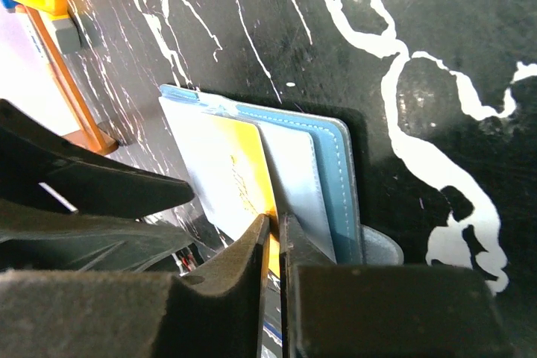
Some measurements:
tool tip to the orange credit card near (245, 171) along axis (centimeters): 2
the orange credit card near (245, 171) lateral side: left
